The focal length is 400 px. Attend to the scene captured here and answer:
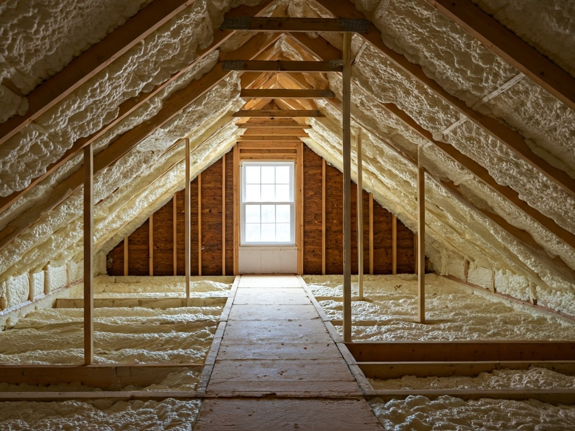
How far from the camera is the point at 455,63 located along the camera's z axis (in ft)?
8.23

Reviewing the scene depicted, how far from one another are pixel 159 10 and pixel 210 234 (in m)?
5.50

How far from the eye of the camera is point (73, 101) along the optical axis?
2332 millimetres

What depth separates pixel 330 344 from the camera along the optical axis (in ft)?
10.6

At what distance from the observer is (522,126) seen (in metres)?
2.55

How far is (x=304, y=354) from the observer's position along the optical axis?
299cm

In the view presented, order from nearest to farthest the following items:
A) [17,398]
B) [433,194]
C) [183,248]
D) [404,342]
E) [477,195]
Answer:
[17,398]
[404,342]
[477,195]
[433,194]
[183,248]

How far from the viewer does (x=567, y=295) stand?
4169 millimetres

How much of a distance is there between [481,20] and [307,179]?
550cm

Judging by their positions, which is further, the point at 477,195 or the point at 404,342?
the point at 477,195

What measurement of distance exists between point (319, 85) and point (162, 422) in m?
3.52

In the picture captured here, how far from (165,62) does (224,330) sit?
2.28 meters

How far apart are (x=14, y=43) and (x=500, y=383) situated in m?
3.46

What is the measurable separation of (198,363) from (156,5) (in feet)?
7.63

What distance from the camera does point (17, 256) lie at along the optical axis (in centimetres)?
376

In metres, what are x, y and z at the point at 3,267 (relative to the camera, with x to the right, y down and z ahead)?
(-2.65, 0.49, 3.65)

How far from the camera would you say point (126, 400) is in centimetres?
230

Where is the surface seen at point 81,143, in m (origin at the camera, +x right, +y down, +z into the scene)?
(-1.43, -0.50, 2.72)

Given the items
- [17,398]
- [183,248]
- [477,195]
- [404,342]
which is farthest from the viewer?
[183,248]

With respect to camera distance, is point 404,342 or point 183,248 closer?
point 404,342

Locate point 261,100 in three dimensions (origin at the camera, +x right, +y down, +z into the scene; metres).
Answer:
(-0.42, -1.84, 6.33)

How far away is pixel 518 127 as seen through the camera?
258 centimetres

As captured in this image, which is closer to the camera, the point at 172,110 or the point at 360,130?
the point at 172,110
